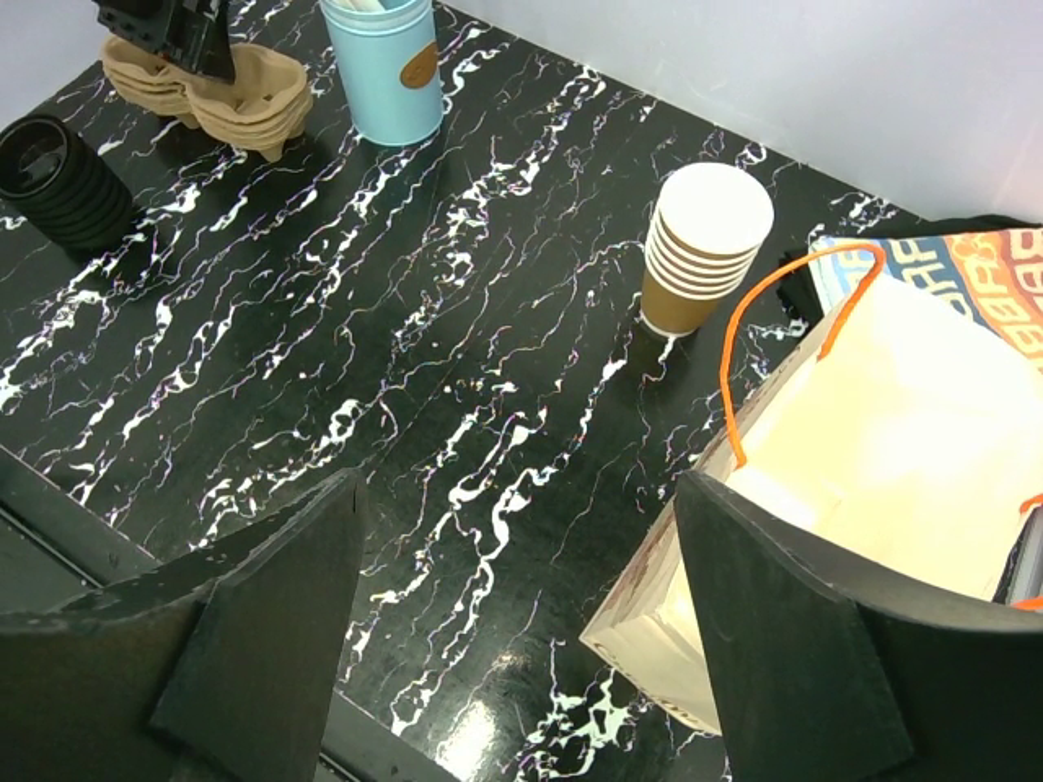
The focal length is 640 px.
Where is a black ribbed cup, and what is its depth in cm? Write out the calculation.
Location: (56, 180)
Edges: (31, 220), (92, 151)
Apparent size = sqrt((92 - 31)**2 + (220 - 151)**2) = 92 px
True size ~ 8.6 cm
Distance = focal length * true size / apparent size = 640 * 8.6 / 92 = 59.8 cm
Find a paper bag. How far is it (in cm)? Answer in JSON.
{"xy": [892, 440], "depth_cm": 30.7}
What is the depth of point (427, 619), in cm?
51.1
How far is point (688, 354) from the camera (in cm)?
61.4
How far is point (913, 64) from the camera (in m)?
0.576
